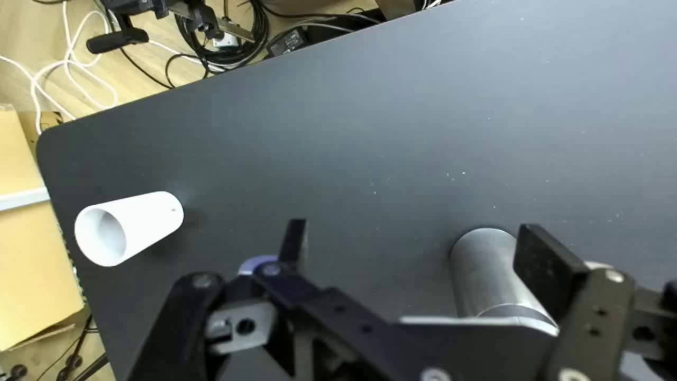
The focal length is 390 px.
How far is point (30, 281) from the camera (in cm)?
146.3
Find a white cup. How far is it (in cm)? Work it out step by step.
Location: (129, 227)
Edge pixels: (123, 198), (135, 254)
Size in the image = √((135 − 123)² + (254 − 198)²) = 57 px
Physical size ≈ 8.1 cm
Distance = focal length × physical size ÷ size in the image = 390 × 8.1 ÷ 57 = 55.4 cm
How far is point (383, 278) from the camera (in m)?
0.559
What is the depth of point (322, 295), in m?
0.097
